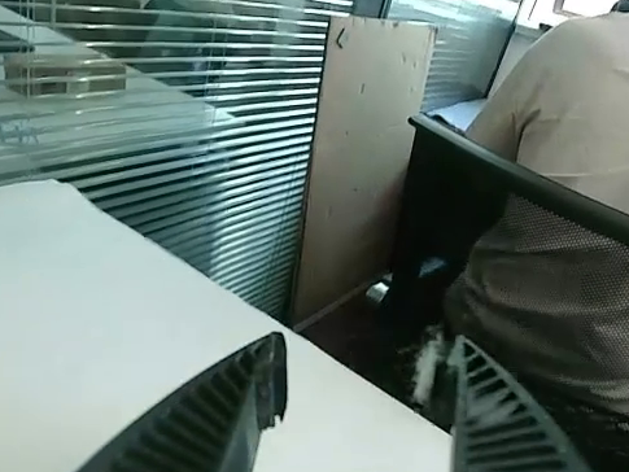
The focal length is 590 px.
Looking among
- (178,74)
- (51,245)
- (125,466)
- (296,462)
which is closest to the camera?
(125,466)

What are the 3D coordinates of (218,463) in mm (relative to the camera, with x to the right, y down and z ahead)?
(-16, 38, 97)

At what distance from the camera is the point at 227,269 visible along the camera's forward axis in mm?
1180

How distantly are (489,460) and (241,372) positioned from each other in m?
0.053

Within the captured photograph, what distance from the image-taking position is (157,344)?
55.6 cm

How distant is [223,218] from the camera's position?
3.644ft

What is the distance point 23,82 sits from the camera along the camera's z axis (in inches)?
28.68

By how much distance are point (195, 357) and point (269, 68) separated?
0.649 metres

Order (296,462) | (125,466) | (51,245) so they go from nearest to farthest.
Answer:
(125,466) < (296,462) < (51,245)

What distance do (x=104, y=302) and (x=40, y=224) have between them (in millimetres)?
166

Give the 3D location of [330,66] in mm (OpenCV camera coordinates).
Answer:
(25, -276, 967)

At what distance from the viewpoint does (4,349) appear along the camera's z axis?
510 mm

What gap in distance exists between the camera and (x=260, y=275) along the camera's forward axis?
4.178ft

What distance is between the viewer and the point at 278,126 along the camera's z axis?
113.0 cm

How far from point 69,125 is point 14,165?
0.090m

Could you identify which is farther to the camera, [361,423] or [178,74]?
[178,74]

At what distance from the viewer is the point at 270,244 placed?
126.1 centimetres

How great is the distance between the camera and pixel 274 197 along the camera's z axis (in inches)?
47.57

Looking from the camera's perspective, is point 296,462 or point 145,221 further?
point 145,221

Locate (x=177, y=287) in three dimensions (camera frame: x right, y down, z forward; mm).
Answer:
(-150, 56, 640)

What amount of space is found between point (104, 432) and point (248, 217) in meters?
0.734

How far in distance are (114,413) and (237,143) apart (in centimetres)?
66.6

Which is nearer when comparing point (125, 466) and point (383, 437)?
point (125, 466)
